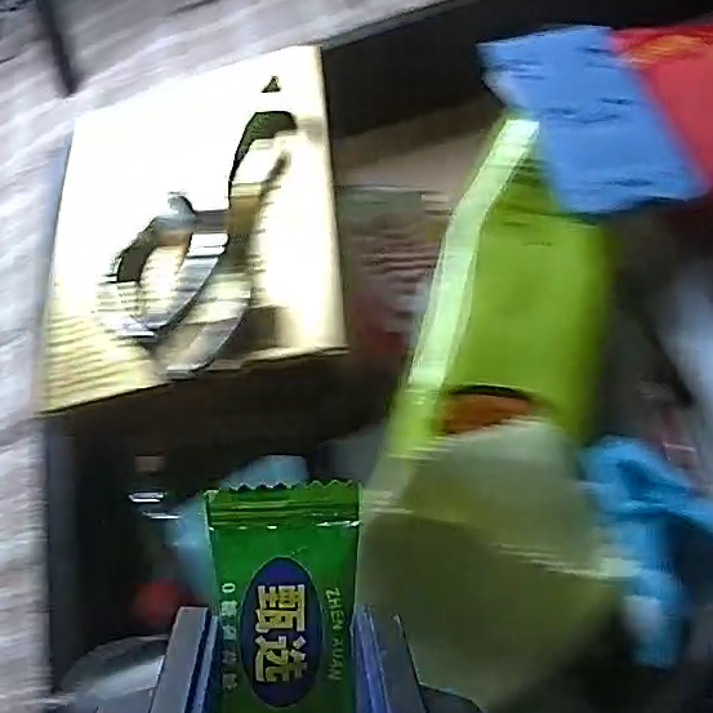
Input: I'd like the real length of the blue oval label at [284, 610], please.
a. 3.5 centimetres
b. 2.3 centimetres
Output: b
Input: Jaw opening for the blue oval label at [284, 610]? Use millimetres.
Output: 13 millimetres
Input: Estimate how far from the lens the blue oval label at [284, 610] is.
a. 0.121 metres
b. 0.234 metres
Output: a
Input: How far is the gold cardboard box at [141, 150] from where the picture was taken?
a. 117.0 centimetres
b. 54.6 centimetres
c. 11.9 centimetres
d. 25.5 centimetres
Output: d
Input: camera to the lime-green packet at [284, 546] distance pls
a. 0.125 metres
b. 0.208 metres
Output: a
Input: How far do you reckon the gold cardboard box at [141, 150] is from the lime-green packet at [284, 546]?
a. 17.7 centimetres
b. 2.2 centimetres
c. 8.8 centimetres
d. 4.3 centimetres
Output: a
